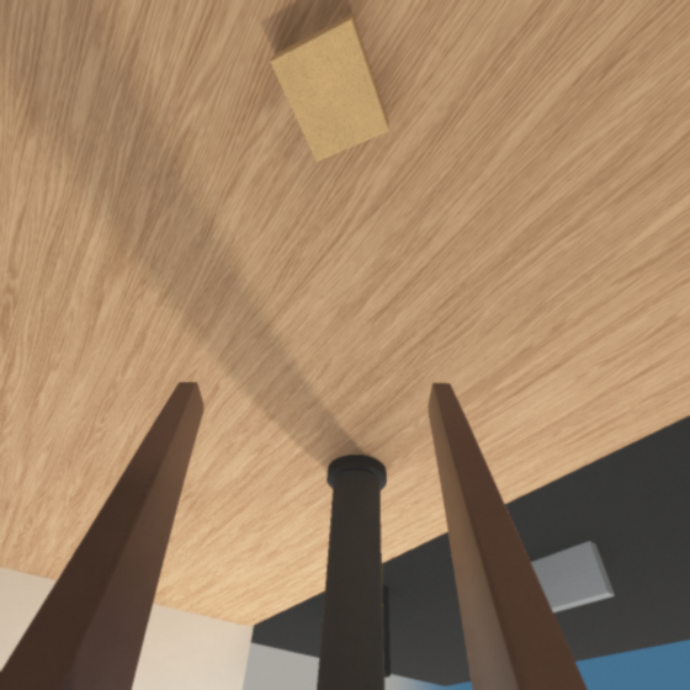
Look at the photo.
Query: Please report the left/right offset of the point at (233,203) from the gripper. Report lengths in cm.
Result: 8.7 cm left.
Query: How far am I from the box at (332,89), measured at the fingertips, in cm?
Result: ~24.7 cm.
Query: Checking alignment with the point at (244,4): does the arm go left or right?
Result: Left.
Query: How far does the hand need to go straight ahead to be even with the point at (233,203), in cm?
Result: ~27.7 cm.
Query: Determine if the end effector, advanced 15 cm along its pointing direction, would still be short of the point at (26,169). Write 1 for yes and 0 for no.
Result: 1
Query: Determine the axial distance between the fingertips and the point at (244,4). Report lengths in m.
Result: ~0.271 m.
